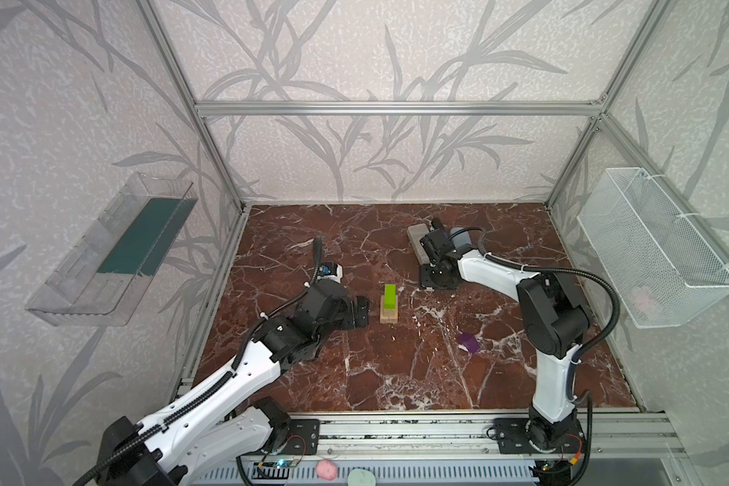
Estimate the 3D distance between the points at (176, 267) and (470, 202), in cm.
99.9
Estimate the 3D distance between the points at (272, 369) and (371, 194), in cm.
84.2
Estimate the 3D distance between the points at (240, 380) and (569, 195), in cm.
118.7
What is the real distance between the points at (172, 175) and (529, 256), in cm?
111.4
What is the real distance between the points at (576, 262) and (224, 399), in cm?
113.0
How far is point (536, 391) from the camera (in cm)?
65.5
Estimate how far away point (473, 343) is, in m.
0.89
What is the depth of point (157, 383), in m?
0.83
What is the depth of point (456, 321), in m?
0.94
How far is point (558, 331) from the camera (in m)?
0.52
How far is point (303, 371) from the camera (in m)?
0.85
